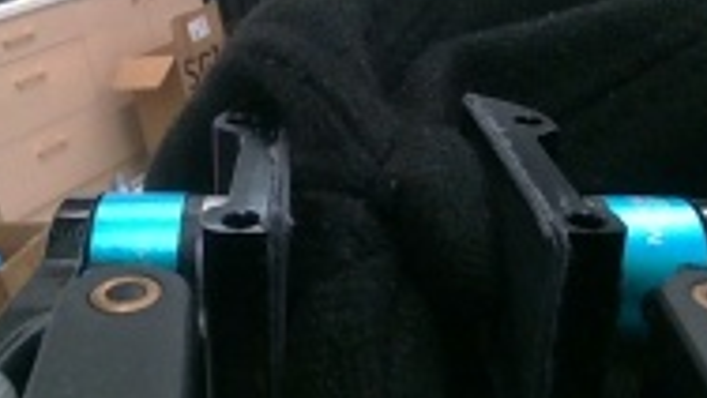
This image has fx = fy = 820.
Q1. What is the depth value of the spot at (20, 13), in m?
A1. 2.965m.

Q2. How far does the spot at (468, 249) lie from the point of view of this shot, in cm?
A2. 9.3cm.

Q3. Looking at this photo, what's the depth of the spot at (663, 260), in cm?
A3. 8.3cm.

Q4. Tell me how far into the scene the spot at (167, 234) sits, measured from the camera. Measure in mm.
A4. 85mm.

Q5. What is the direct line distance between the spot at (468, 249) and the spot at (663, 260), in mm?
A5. 20mm.

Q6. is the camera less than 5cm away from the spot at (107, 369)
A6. No.

